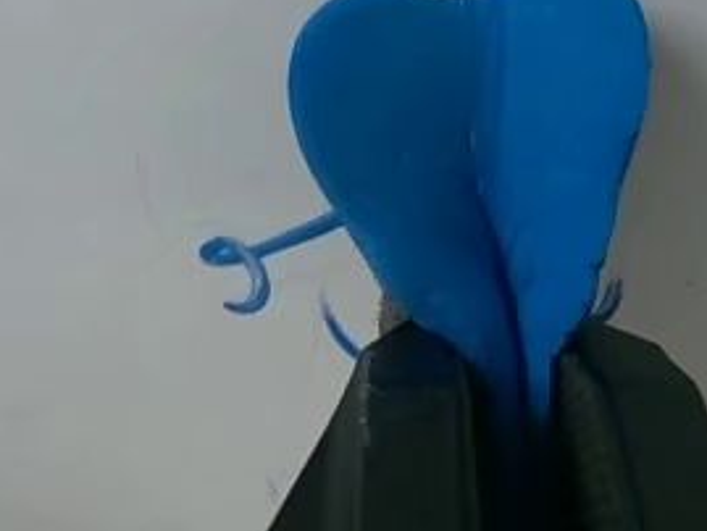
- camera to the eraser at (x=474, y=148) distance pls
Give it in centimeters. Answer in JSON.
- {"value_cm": 9.4}
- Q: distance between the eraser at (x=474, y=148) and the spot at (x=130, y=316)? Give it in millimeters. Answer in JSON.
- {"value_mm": 66}
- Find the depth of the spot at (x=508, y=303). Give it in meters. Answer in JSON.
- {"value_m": 0.090}
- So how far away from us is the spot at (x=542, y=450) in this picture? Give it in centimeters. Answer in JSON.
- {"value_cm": 8.5}
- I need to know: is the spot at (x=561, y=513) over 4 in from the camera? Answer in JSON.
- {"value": false}
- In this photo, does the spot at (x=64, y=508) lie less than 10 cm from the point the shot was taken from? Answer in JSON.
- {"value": false}
